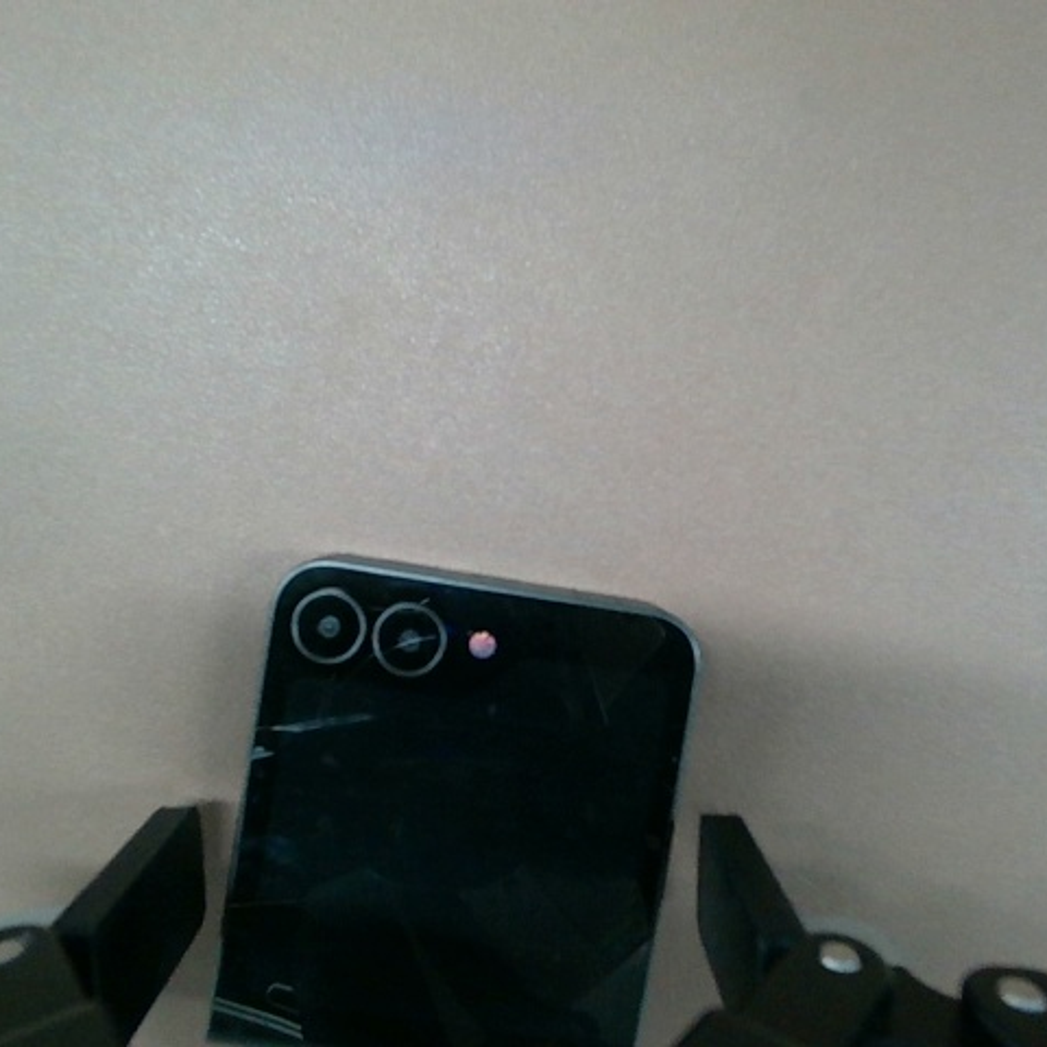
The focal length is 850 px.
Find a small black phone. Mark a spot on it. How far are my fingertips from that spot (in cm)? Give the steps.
Where the fingertips would meet: pixel (457, 834), depth ≈ 16.4 cm
Small black phone: pixel (456, 827), depth ≈ 14.4 cm
Forward = object depth − fingertip depth = 14.4 − 16.4 = -2.0 cm
Right of the fingertips ≈ 0.1 cm
Down from the fingertips ≈ -0.8 cm
Distance = √(forward² + right² + down²) = √((-2.0)² + 0.1² + (-0.8)²) = 2.2 cm
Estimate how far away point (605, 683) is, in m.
0.14
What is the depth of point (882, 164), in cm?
15.5
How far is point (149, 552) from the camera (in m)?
0.15
